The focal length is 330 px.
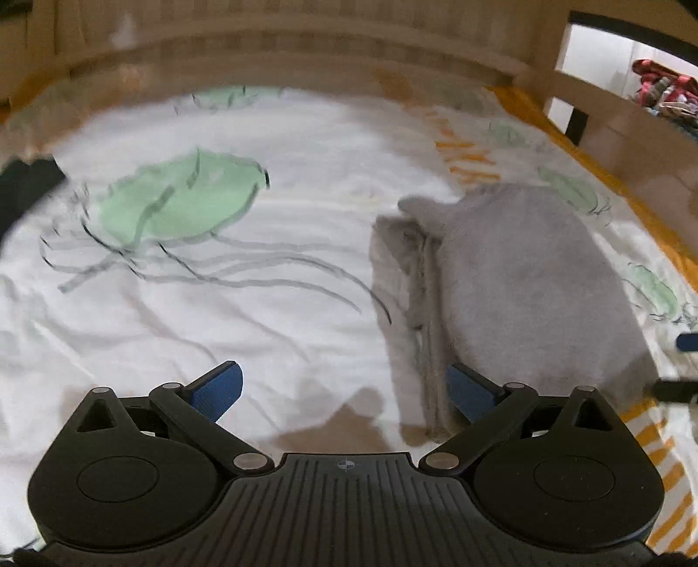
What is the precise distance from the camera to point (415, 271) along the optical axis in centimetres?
26.0

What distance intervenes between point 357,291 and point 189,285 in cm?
13.0

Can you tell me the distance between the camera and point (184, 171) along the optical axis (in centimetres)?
38.4

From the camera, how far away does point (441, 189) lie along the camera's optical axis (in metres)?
0.400

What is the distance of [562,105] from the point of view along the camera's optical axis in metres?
0.781

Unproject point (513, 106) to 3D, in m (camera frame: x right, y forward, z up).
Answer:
(0.544, 0.816, 0.595)

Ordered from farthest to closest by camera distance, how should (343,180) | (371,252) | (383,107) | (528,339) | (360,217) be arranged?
(383,107) → (343,180) → (360,217) → (371,252) → (528,339)

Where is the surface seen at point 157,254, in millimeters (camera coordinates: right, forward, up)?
(-163, 248, 32)

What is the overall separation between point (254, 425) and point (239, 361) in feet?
0.145

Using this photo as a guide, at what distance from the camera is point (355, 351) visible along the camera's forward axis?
0.664 ft

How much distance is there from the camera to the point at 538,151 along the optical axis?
0.600 metres

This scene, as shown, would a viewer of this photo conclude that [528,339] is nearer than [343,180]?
Yes

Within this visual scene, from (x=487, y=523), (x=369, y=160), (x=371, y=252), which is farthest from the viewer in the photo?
(x=369, y=160)

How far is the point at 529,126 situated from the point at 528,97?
248mm

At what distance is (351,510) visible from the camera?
0.045m

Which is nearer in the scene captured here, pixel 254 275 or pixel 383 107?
pixel 254 275

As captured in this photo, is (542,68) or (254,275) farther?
(542,68)

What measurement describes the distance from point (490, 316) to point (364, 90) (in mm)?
779

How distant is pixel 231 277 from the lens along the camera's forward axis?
244 mm

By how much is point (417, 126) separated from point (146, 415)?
0.636 m

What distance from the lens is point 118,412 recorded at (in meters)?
0.066

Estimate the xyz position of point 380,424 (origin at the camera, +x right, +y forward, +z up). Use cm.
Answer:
(2.0, 16.7, -7.3)

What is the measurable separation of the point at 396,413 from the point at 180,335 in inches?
5.80
